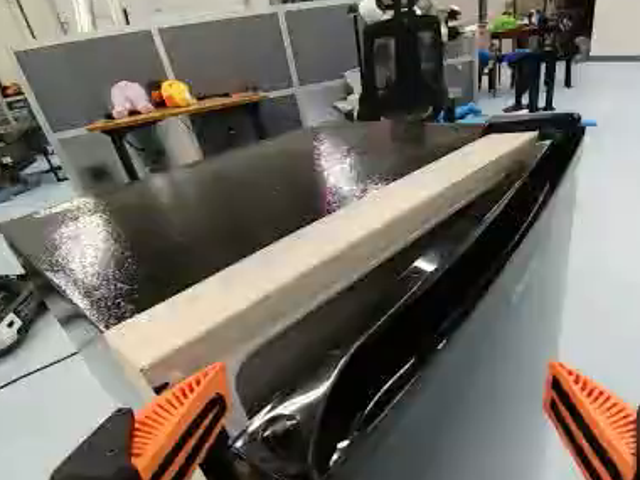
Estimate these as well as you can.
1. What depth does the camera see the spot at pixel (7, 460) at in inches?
50.5 inches
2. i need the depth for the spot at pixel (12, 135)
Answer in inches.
194.6 inches
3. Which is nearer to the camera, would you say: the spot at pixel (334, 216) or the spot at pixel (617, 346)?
the spot at pixel (334, 216)
